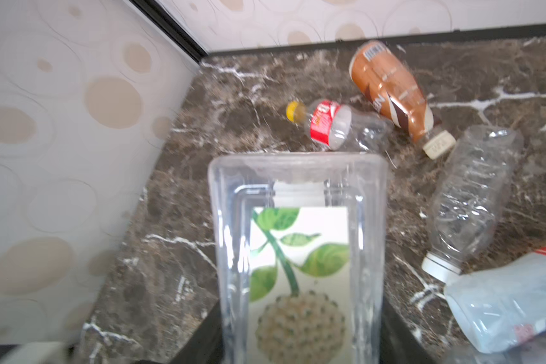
If an ultrasonic sensor beside the lens pinged both, which echo would return first: the white bottle @ 528,296 or the brown bottle @ 389,89? the white bottle
For someone being photographed and looking back at this camera, is the white bottle @ 528,296 on their left or right? left
If the picture were mirrored top-to-bottom, would the crumpled bottle @ 472,185 then sit nearer the bottom edge than the red-label bottle @ 328,122? no
If the brown bottle @ 389,89 tows the white bottle @ 528,296 behind it, which way is the pair heading in the image, left or right? left
If the gripper always grabs whichever remaining object is closest to the camera, would it grab the brown bottle @ 389,89 later than the white bottle @ 528,296? yes
If a level laser beam moves downward across the image from its top, which of the white bottle @ 528,296 or the crumpled bottle @ 472,185 does it cross first? the crumpled bottle
